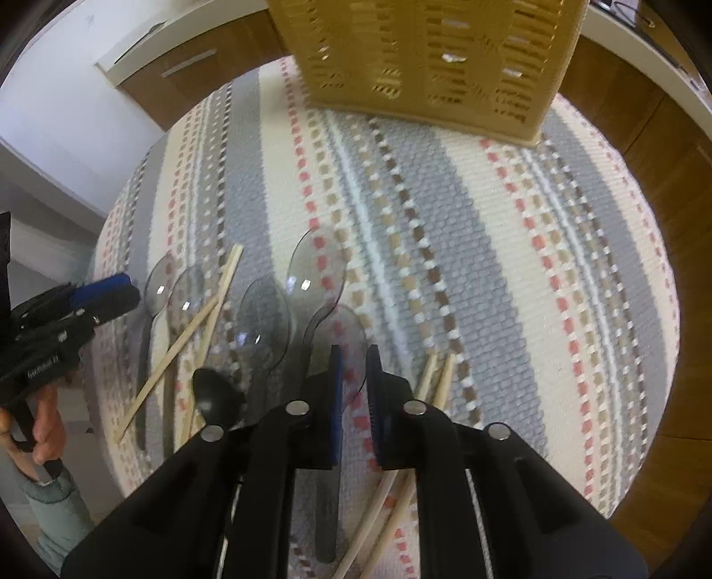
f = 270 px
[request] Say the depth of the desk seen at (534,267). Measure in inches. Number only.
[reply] 5.1
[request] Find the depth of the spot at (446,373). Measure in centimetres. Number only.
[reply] 12.7
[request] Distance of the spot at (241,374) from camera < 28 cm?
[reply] yes
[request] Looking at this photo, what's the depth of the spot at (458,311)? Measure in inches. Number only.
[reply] 5.3
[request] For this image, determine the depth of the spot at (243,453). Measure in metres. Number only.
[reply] 0.064
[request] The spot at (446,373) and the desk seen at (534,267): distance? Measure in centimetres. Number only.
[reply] 7.8
